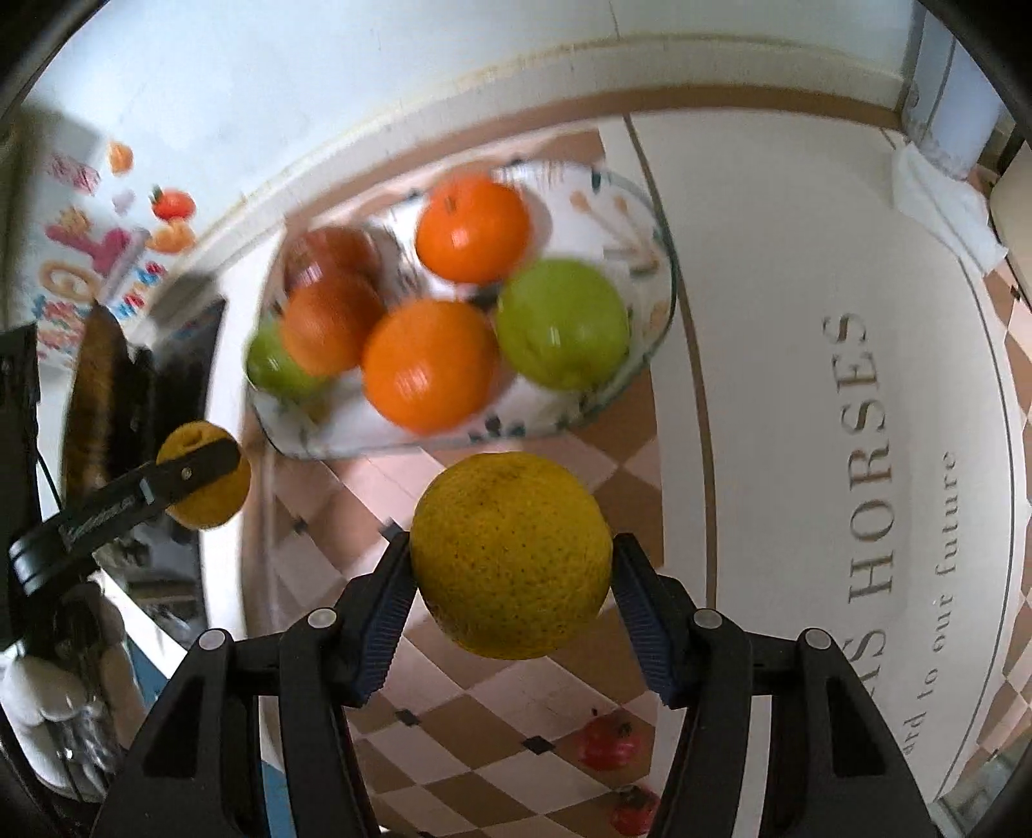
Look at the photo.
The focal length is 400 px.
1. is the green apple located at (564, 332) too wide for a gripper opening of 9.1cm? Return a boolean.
False
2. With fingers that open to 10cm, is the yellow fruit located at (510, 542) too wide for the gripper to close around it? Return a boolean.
False
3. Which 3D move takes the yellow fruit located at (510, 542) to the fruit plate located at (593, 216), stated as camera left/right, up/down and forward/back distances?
4.2cm to the right, 14.0cm up, 9.5cm forward
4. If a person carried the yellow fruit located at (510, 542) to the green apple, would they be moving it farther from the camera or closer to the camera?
Farther
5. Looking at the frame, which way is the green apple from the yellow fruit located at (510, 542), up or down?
Up
